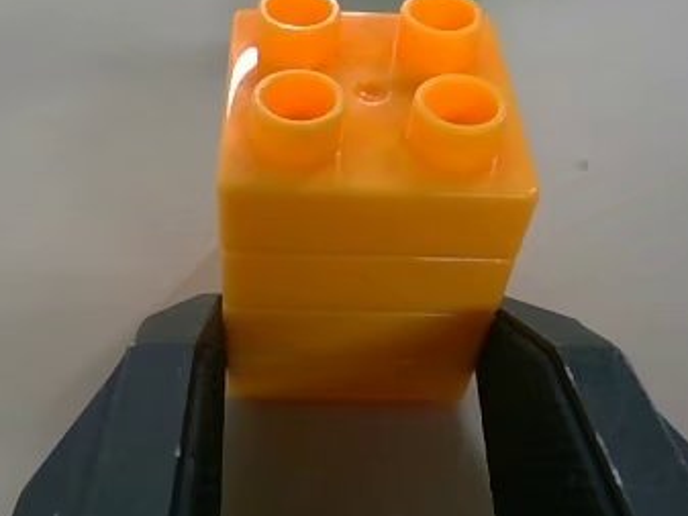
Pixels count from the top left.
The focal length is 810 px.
How far off is the orange-yellow cube near (376, 186) from whoever took this picture?
=> 83 millimetres.
Please tell me whether the point at (282, 396) or the point at (582, 443) is farther from the camera.
=> The point at (282, 396).
What's the distance from my viewpoint to the point at (617, 408)?
=> 73 millimetres.
For the log: distance between the orange-yellow cube near (376, 186) and the point at (617, 408)?
=> 31 millimetres.
I need the depth offset of the point at (237, 319) relative to the point at (682, 478), please.
=> 31 millimetres.
